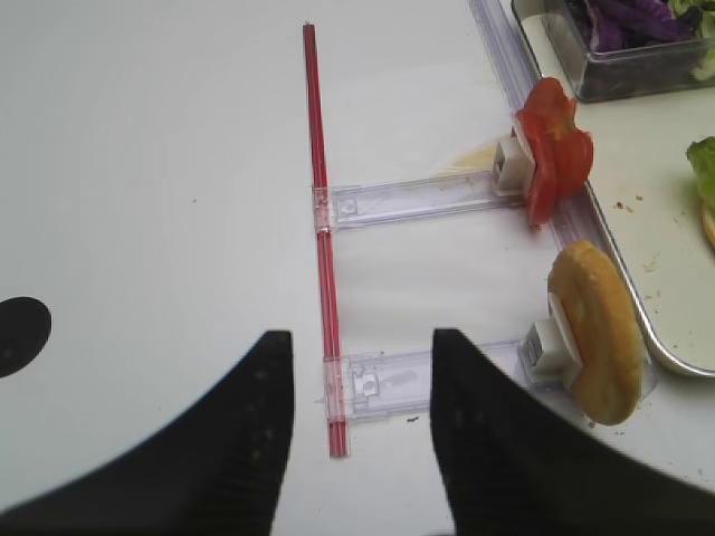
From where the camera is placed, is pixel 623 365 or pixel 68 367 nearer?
pixel 623 365

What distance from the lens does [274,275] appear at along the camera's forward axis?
0.36 meters

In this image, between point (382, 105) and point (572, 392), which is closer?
point (572, 392)

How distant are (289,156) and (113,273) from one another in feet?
0.49

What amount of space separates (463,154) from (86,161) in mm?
290

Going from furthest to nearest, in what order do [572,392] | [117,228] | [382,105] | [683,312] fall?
[382,105] > [117,228] > [683,312] > [572,392]

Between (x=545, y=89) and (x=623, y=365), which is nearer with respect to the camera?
(x=623, y=365)

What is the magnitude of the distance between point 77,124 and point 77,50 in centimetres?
9.4

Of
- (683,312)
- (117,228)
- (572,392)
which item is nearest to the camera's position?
(572,392)

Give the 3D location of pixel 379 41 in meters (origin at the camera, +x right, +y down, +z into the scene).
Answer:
(0.018, -0.176, 0.481)

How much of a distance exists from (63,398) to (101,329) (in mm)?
44

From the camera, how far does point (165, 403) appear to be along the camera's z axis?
0.32m

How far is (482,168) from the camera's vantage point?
1.303 feet

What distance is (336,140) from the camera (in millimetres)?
423

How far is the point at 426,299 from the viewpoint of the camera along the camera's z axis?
345mm

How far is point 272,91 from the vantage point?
0.46 m

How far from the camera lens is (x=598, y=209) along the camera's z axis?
350 mm

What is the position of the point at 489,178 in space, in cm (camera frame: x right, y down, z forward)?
(9.3, -4.6, 38.7)

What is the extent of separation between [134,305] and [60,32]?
31.3 cm

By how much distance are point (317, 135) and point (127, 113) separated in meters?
0.16

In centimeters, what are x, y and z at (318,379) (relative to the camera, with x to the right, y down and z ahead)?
(-2.3, 7.9, 31.8)

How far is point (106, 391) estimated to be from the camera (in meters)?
0.33

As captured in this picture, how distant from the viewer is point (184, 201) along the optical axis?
40.0cm
